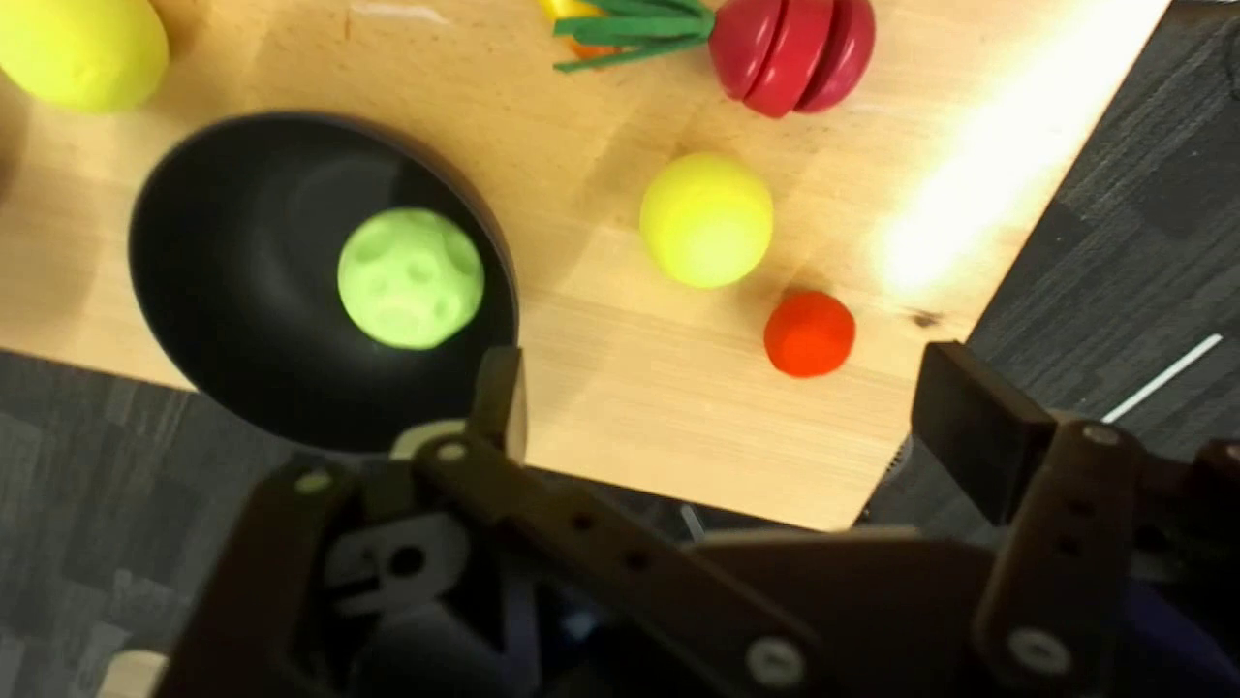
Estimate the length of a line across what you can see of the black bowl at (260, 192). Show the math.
True size ≈ 15.4 cm
Edges: (265, 428), (379, 135)
Size in the image = √((379 − 265)² + (428 − 135)²) = 314 px
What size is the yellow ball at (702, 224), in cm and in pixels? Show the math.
True size ≈ 5.6 cm
Edges: (660, 267), (753, 173)
Size in the image = √((753 − 660)² + (267 − 173)²) = 132 px
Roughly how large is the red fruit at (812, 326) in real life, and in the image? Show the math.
True size ≈ 4.2 cm
Edges: (793, 375), (825, 295)
Size in the image = √((825 − 793)² + (375 − 295)²) = 86 px
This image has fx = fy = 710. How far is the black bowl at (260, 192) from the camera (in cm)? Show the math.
Depth = focal length × true size ÷ size in the image = 710 × 15.4 ÷ 314 = 34.8 cm
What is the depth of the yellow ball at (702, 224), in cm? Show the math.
Depth = focal length × true size ÷ size in the image = 710 × 5.6 ÷ 132 = 30.1 cm
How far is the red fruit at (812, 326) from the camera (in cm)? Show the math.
Depth = focal length × true size ÷ size in the image = 710 × 4.2 ÷ 86 = 34.7 cm
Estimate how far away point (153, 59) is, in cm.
29.4
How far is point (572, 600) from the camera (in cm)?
8.2
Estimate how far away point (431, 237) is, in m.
0.324
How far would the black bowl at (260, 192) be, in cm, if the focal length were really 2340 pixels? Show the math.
Depth = focal length × true size ÷ size in the image = 2340 × 15.4 ÷ 314 = 114.8 cm
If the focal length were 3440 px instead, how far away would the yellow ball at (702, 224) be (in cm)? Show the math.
Depth = focal length × true size ÷ size in the image = 3440 × 5.6 ÷ 132 = 145.9 cm
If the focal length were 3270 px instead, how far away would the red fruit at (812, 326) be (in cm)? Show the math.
Depth = focal length × true size ÷ size in the image = 3270 × 4.2 ÷ 86 = 159.7 cm
